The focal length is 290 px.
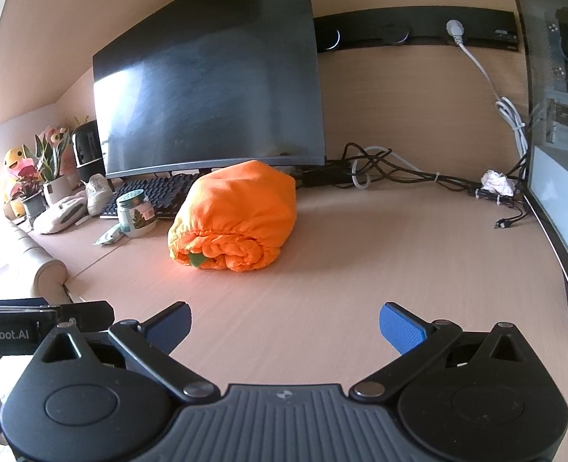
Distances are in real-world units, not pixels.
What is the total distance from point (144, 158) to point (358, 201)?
52.3 cm

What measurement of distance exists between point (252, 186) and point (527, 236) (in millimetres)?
431

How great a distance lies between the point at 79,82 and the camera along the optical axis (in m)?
0.966

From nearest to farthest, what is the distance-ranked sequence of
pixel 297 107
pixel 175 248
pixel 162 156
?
pixel 175 248 → pixel 297 107 → pixel 162 156

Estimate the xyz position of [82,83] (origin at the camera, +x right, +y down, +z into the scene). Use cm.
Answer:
(-90.0, -66.9, 95.4)

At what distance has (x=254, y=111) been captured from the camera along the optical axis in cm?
48.1

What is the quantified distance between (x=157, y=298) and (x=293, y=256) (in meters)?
0.193

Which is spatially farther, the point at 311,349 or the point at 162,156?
the point at 162,156

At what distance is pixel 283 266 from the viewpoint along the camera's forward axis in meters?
0.380

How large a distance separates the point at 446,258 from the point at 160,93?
2.096 feet

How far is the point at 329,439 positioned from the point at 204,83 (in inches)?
23.12

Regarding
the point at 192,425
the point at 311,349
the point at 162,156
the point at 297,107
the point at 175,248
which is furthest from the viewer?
the point at 162,156

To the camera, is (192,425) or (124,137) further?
(124,137)

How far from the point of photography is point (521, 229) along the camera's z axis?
350 mm

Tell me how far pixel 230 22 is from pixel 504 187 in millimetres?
581

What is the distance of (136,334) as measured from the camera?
0.079m

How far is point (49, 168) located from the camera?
0.893 m

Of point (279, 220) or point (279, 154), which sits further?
point (279, 154)

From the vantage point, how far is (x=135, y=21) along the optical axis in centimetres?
59.5

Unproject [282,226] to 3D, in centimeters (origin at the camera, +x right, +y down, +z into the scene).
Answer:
(-0.2, -0.6, 40.7)

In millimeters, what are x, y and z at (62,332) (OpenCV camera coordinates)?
(-72, 32, 70)

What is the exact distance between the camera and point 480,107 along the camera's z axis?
0.440m

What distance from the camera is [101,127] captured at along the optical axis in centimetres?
70.8
